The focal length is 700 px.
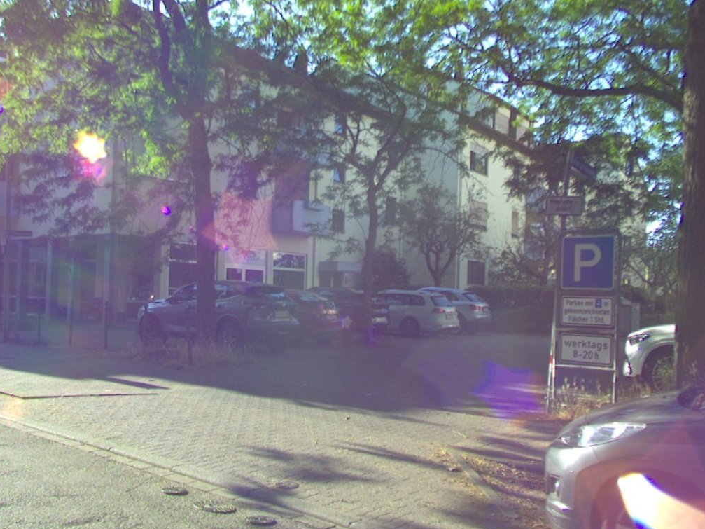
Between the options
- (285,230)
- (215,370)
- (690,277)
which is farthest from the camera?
(285,230)

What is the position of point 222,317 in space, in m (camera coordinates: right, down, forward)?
(-2.82, 1.13, 14.99)

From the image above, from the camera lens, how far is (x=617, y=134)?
18.4m

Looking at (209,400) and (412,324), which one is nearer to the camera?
(209,400)

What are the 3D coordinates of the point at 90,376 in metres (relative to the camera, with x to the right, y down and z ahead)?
(-4.90, 2.04, 12.65)

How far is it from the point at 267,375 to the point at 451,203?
72.1 feet

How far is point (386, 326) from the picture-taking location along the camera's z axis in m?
20.5

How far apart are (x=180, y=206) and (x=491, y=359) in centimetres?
964

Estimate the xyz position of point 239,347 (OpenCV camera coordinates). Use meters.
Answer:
(-2.43, 1.72, 14.78)

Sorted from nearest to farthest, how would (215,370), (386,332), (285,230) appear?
(215,370)
(386,332)
(285,230)

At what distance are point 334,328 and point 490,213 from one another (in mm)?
21030

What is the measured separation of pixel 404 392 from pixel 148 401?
424 centimetres

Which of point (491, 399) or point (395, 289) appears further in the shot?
point (395, 289)

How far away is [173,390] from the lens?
36.2 ft

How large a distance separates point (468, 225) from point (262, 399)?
22.6 meters

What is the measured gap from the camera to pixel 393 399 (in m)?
10.8

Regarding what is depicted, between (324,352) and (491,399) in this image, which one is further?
(324,352)

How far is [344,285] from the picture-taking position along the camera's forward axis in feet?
103

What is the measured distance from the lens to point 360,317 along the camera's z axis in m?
20.1

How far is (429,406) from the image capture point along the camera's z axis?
10274 millimetres

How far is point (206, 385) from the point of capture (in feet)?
38.9

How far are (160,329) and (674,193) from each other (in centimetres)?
1453

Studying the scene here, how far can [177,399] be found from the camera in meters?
10.2
